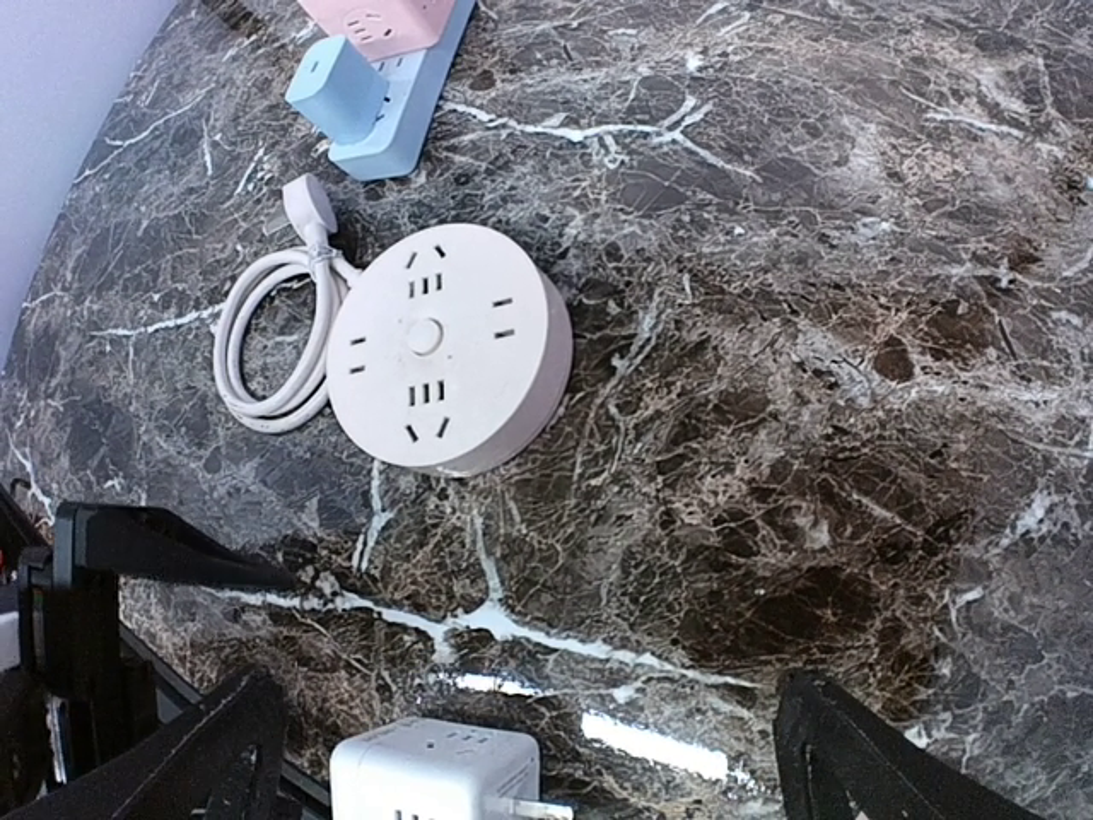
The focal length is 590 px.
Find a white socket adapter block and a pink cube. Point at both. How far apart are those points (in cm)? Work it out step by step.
White socket adapter block: at (450, 354), depth ≈ 21.6 cm
Pink cube: at (385, 29), depth ≈ 25.8 cm
Difference across the image ≈ 18.6 cm
Depth difference = 25.8 - 21.6 = 4.2 cm
Distance = √(difference across the image² + depth difference²) = √(18.6² + 4.2²) = 19.1 cm
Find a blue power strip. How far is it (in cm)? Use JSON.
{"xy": [335, 86], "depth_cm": 23.9}
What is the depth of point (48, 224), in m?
0.524
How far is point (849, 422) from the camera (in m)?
0.185
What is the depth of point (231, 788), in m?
0.076
